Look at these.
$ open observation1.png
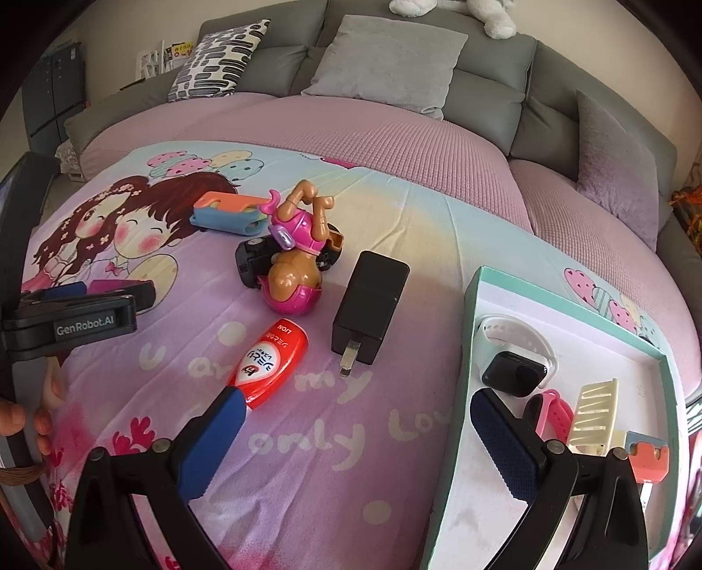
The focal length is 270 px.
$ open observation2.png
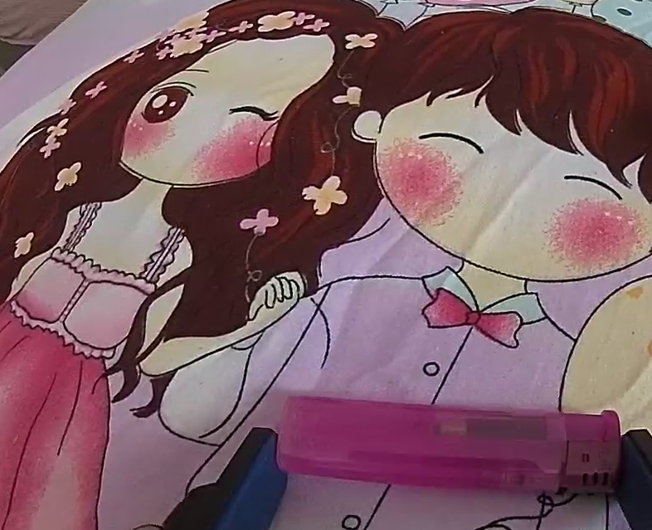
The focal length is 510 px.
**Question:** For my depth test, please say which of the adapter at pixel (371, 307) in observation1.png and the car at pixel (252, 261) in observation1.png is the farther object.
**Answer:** the car

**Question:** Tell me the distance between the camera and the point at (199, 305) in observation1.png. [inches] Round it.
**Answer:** about 6 inches

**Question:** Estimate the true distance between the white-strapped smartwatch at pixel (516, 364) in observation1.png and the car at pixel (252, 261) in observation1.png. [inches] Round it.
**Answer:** about 7 inches

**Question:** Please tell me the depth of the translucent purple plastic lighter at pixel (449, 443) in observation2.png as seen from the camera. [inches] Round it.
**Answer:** about 4 inches

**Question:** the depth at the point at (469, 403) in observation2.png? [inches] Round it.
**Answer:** about 5 inches

